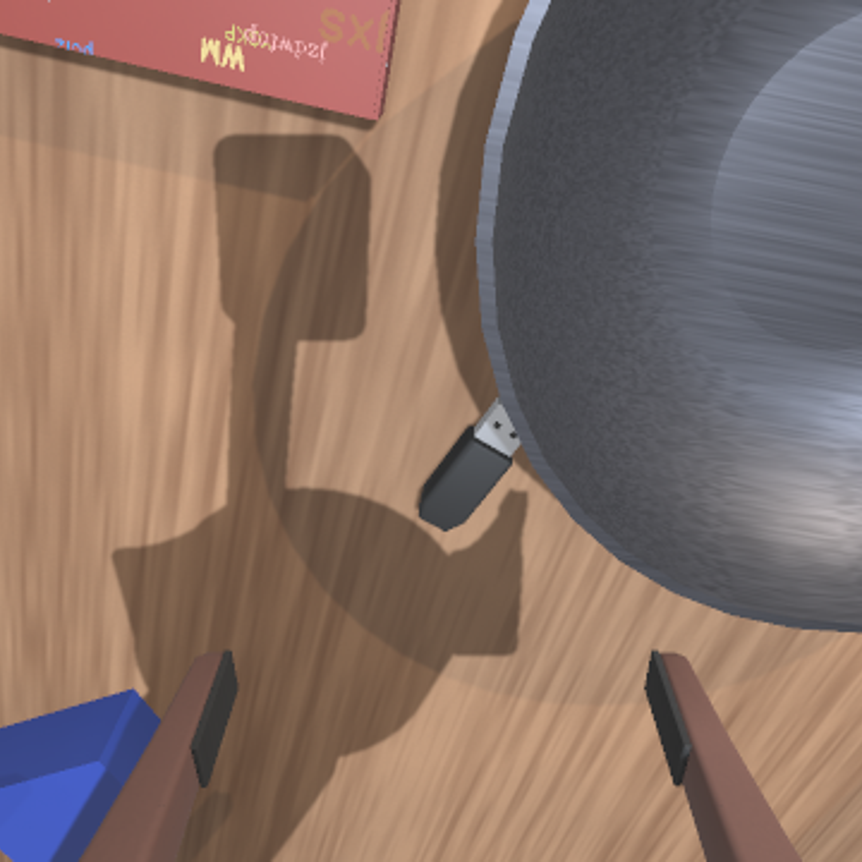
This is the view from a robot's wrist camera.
Input: In the wrist view, how should the gripper be shifted to sit in line with the bowl at (x=860, y=295)? I need it in millimetres. No need to be exact. Tell me briefly.
Output: 104 millimetres right and 35 millimetres up, roughly.
Input: image from the wrist: is it up or down to get on the block at (x=53, y=776)
Answer in a sentence.
Output: Move the hand down.
Input: Pixel (x=271, y=343): lateral and vertical shift needed to align the TCP? I need it in millimetres. No need to be exact. Answer in a sentence.
Output: That's 45 millimetres left and 20 millimetres up.
